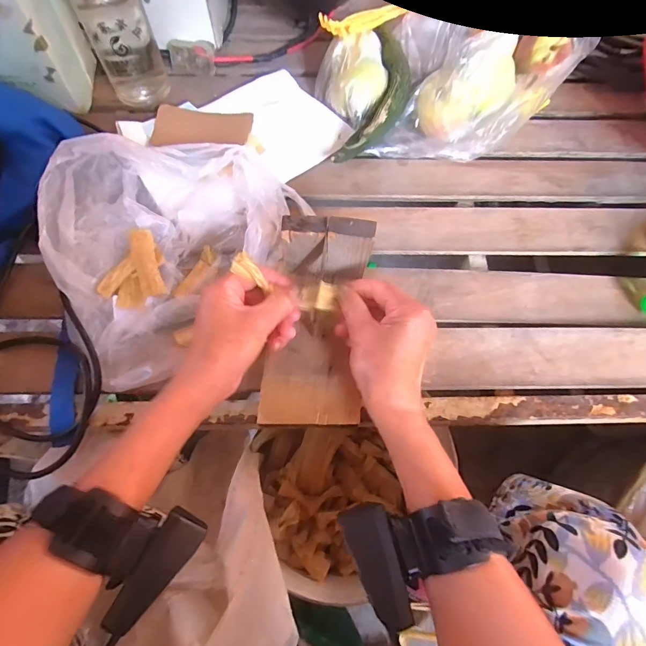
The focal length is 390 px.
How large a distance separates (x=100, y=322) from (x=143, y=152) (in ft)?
0.566

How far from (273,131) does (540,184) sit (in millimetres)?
325

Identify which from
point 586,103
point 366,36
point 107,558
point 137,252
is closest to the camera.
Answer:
point 107,558

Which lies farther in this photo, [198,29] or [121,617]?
[198,29]

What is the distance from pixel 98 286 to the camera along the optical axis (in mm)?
361

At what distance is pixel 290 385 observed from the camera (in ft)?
1.088

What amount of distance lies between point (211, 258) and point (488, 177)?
0.338m

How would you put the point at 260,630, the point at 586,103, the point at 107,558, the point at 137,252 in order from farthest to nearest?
the point at 586,103 > the point at 137,252 > the point at 260,630 > the point at 107,558

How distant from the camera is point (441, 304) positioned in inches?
15.36

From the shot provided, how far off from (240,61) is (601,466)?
29.06 inches

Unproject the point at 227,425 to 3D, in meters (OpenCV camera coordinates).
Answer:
(-0.083, 0.089, 0.341)

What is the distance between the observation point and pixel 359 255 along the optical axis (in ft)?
1.097

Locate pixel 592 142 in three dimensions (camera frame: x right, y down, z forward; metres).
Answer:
(0.340, -0.227, 0.491)

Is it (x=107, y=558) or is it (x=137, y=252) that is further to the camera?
(x=137, y=252)

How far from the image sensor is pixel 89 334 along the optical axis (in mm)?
350

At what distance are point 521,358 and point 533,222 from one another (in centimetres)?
16.6

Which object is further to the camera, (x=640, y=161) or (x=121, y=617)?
(x=640, y=161)

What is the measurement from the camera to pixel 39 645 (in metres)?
0.198

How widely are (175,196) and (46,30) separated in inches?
7.95

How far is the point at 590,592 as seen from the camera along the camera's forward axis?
0.720ft

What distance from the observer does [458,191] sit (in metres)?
0.455

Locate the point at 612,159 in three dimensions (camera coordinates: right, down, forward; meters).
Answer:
(0.360, -0.204, 0.484)

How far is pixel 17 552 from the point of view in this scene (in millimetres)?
203
